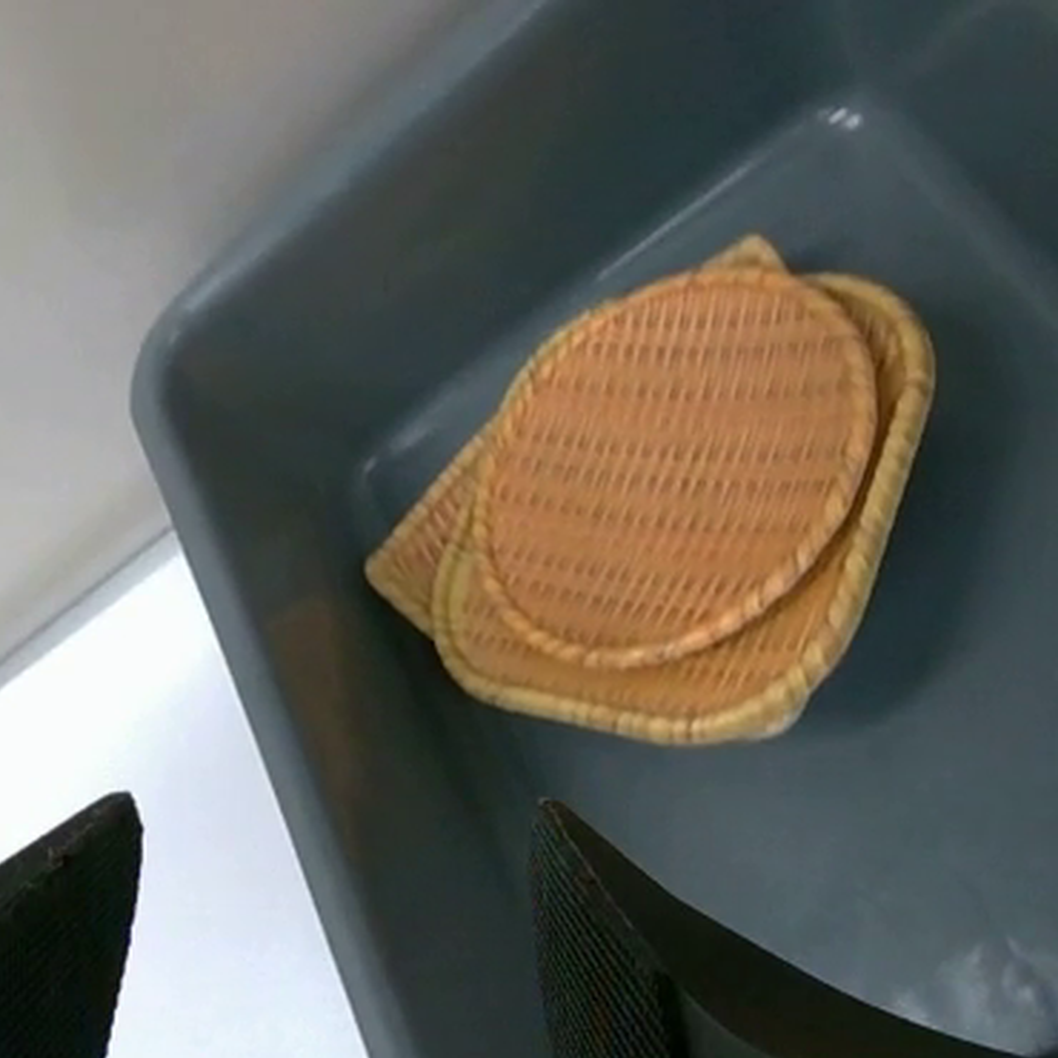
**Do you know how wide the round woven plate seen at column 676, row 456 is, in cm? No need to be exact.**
18 cm

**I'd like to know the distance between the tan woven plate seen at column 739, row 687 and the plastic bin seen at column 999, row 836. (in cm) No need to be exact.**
11 cm

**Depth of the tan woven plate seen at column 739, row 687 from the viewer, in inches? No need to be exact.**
16 in

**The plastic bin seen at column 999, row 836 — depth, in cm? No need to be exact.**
41 cm

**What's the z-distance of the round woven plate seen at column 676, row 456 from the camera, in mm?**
461 mm

